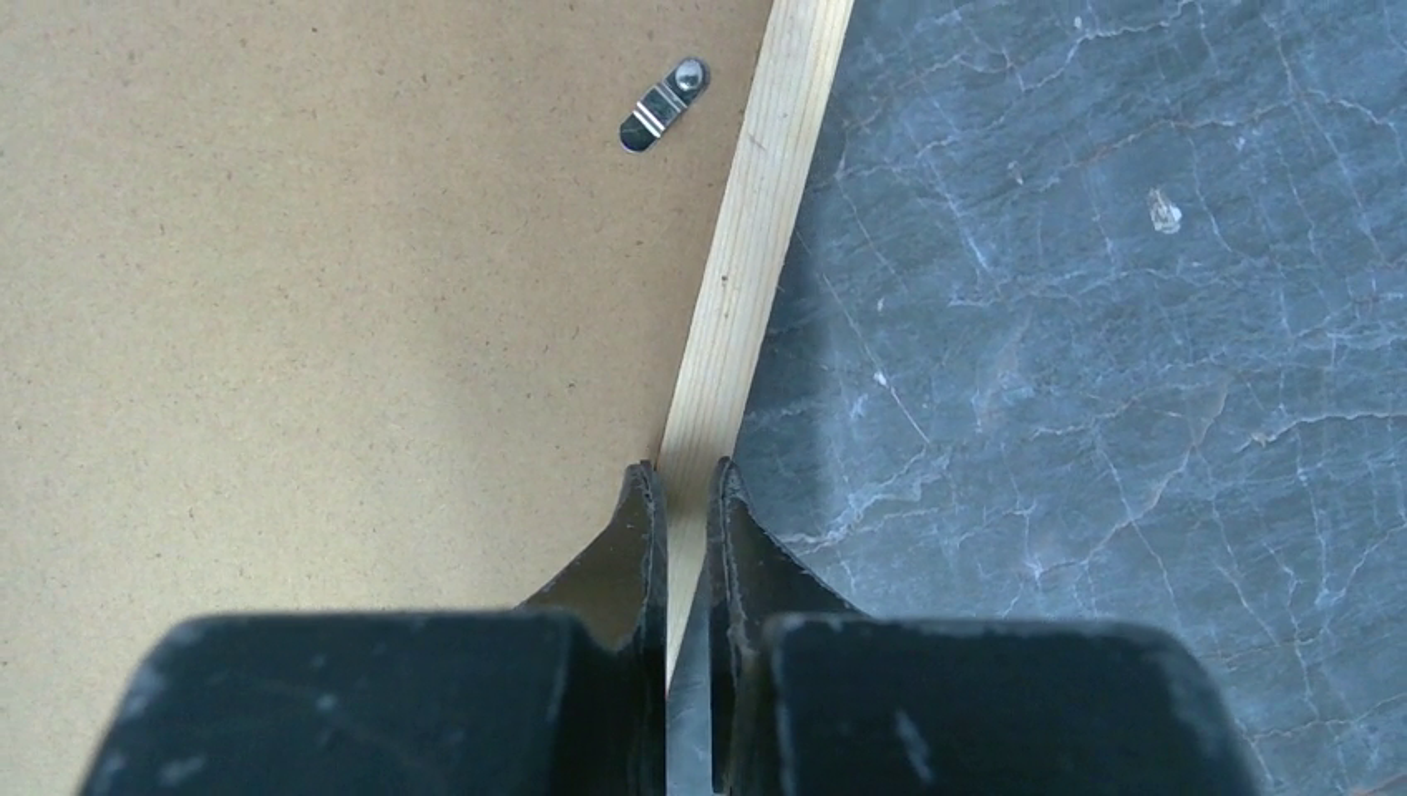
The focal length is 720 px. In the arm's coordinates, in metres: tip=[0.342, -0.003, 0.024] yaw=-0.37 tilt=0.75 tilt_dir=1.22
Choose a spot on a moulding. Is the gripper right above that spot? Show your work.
Moulding: pixel (772, 218)
Spot straight below the gripper: (694, 461)
Error right in the picture ≈ 0.016 m
Error up in the picture ≈ 0.053 m
Picture right, in the arm's axes = (cos(yaw), sin(yaw)) = (cos(-0.37), sin(-0.37)) = (0.932, -0.362)
Picture up, in the arm's axes = (-sin(yaw), cos(yaw)) = (0.362, 0.932)
Move = error right * picture right + error up * picture up = 0.016 * (0.932, -0.362) + 0.053 * (0.362, 0.932) = (0.034, 0.044) m
New position = tip + move = (0.342, -0.003) + (0.034, 0.044) = (0.376, 0.041) m
Length of the move = sqrt(0.034^2 + 0.044^2) = 0.056 m
Lined up (within 0.02 m)? 0.056 >= 0.02, so no
